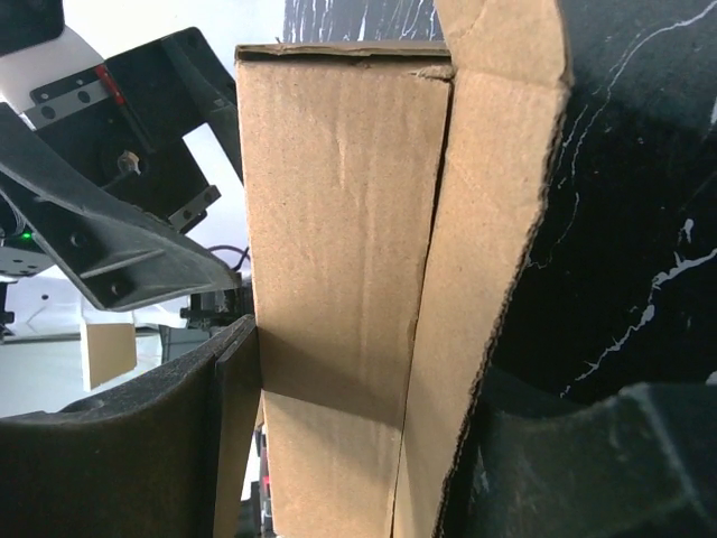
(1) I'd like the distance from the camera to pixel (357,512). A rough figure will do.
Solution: 15 cm
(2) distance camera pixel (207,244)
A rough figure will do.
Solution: 93 cm
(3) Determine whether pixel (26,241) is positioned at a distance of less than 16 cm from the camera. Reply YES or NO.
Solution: NO
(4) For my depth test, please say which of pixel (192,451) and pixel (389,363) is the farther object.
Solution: pixel (389,363)
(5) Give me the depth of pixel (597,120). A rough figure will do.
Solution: 12 cm
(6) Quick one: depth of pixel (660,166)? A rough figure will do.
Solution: 10 cm
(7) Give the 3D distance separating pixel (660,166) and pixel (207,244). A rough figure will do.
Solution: 92 cm
